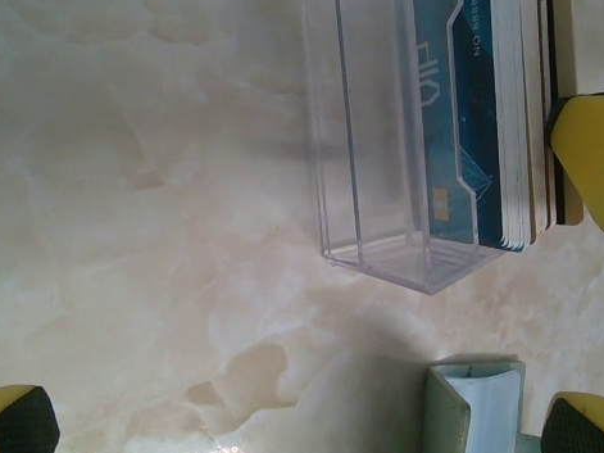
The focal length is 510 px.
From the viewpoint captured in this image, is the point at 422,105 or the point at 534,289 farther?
the point at 534,289

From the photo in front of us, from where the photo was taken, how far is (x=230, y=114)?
0.543 ft

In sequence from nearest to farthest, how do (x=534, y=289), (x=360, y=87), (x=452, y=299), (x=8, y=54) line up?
(x=8, y=54) < (x=360, y=87) < (x=452, y=299) < (x=534, y=289)

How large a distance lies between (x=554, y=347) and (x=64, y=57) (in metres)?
0.315

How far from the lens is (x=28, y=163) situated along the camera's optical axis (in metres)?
0.128

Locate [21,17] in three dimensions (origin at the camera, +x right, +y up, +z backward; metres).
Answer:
(-0.071, 0.053, -0.126)

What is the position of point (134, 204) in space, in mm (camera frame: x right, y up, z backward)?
(-49, 6, -146)

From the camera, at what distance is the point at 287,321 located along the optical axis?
0.183 metres

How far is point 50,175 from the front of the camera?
0.431 ft

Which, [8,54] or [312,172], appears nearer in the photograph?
[8,54]

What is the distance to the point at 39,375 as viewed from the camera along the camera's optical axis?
0.131 meters

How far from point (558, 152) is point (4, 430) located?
0.153 m

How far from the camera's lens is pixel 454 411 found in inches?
8.11

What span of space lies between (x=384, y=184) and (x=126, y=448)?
0.452ft

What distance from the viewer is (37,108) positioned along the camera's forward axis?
129 mm

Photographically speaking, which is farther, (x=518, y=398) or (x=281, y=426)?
(x=518, y=398)

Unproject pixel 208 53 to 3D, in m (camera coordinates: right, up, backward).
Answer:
(-0.030, 0.055, -0.160)

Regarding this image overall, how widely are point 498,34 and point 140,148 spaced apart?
0.107 m

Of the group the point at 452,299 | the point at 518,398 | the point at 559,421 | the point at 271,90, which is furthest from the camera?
the point at 518,398

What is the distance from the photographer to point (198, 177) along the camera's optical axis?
159mm

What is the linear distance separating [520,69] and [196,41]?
0.097 m

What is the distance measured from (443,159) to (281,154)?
2.17 inches

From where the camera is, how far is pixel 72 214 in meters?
0.135
